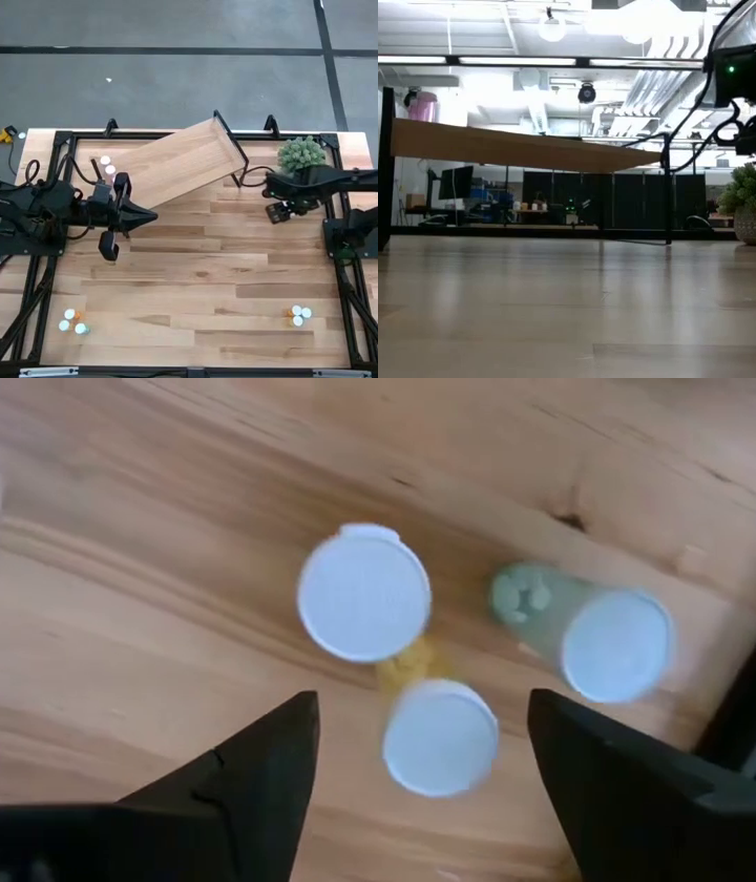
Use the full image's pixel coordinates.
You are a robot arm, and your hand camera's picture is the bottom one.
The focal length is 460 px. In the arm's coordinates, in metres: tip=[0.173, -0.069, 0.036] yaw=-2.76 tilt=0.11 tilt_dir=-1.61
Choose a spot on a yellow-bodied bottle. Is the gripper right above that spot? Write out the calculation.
Yellow-bodied bottle: pixel (438, 734)
Spot straight below the gripper: (432, 707)
Gap right in the image: about -0.001 m
Gap up in the image: about -0.002 m
Image right, in the arm's axes = (cos(yaw), sin(yaw)) = (cos(-2.76), sin(-2.76)) = (-0.928, -0.372)
Image up, in the arm's axes = (-sin(yaw), cos(yaw)) = (0.372, -0.928)
Move = gap right * image right + gap up * image up = -0.001 * (-0.928, -0.372) + (-0.002) * (0.372, -0.928) = (0.000, 0.002) m
Target = tip + move = (0.173, -0.069) + (0.000, 0.002) = (0.173, -0.067) m
Length of the move = sqrt(0.000^2 + 0.002^2) = 0.002 m
Lined up (within 0.02 m)? 0.002 < 0.02, so yes
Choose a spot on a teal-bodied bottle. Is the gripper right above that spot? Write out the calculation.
Teal-bodied bottle: pixel (590, 630)
Spot straight below the gripper: (432, 707)
Gap right in the image: about 0.032 m
Gap up in the image: about 0.022 m
Image right, in the arm's axes = (cos(yaw), sin(yaw)) = (cos(-2.76), sin(-2.76)) = (-0.928, -0.372)
Image up, in the arm's axes = (-sin(yaw), cos(yaw)) = (0.372, -0.928)
Move = gap right * image right + gap up * image up = 0.032 * (-0.928, -0.372) + 0.022 * (0.372, -0.928) = (-0.022, -0.032) m
Target = tip + move = (0.173, -0.069) + (-0.022, -0.032) = (0.151, -0.101) m
Length of the move = sqrt((-0.022)^2 + (-0.032)^2) = 0.039 m
Lined up (within 0.02 m)? 0.039 >= 0.02, so no
